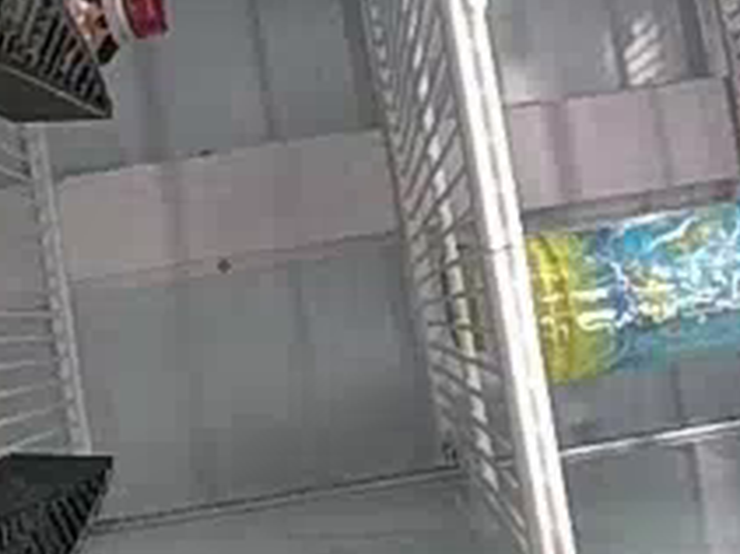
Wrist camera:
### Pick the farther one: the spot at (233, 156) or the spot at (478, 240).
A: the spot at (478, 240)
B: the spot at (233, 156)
B: the spot at (233, 156)

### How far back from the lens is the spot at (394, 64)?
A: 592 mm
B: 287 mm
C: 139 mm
A: 592 mm

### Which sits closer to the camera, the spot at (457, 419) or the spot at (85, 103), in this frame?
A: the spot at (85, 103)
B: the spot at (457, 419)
A: the spot at (85, 103)

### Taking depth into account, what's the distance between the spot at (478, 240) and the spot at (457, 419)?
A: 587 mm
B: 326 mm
B: 326 mm

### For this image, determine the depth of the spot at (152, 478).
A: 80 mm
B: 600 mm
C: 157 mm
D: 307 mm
B: 600 mm

